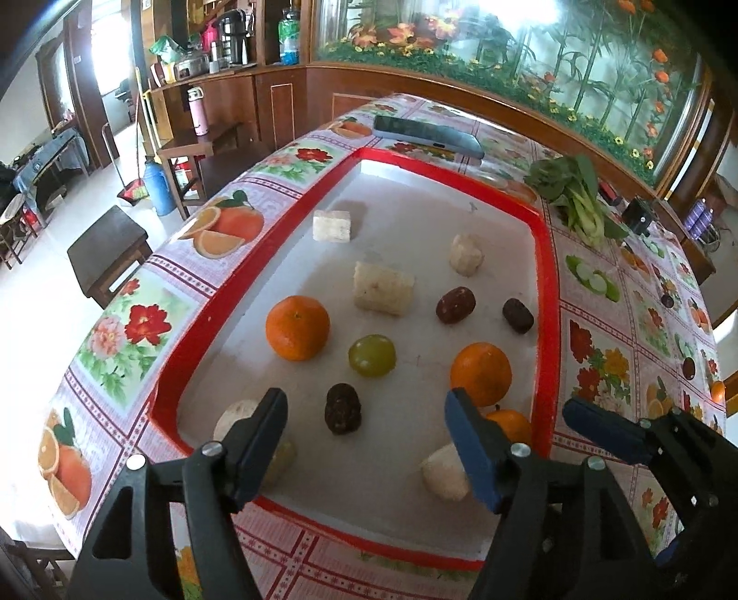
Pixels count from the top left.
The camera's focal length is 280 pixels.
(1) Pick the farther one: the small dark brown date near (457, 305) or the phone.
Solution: The phone is the more distant one.
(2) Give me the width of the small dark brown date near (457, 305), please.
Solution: About 20 mm across.
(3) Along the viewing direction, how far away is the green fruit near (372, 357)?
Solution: Depth: 147 mm.
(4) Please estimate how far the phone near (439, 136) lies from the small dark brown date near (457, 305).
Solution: 309 mm or so.
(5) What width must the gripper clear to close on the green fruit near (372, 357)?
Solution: Close to 25 mm.
